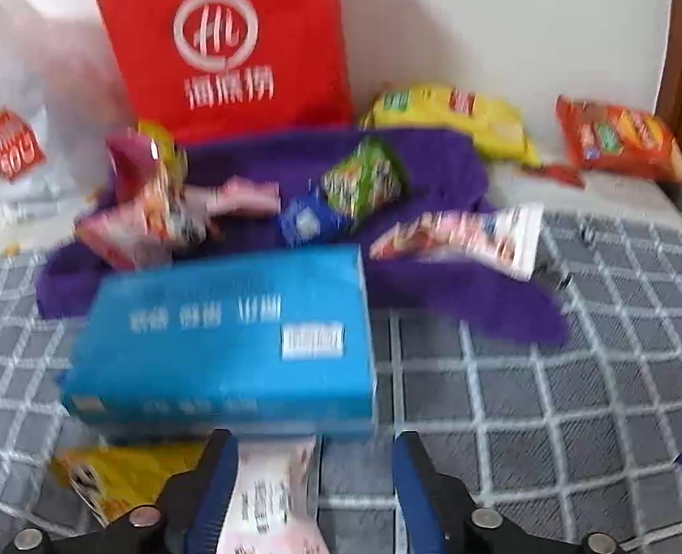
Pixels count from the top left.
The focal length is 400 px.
Q1. How far away from the viewer does the surface at (x=213, y=36) sit? (Unit: inches) Tell me briefly.
A1. Roughly 12.9 inches from the viewpoint.

Q2. In this image, which is closer: the surface at (x=548, y=168) or the surface at (x=444, y=182)? Tell me briefly.
A2. It looks like the surface at (x=444, y=182) is nearer.

Q3. Distance, the surface at (x=213, y=36) to the surface at (x=477, y=229)? (Unit: inches) Tell me briefly.
A3. roughly 11.9 inches

Q4. dist the surface at (x=196, y=74) to the surface at (x=386, y=299)? (Unit: inches) Tell me briefly.
A4. I'd say 11.9 inches.

Q5. Which of the surface at (x=196, y=74) and the surface at (x=477, y=229) is at the front, depth-wise? Tell me briefly.
A5. The surface at (x=477, y=229), by the look of it.

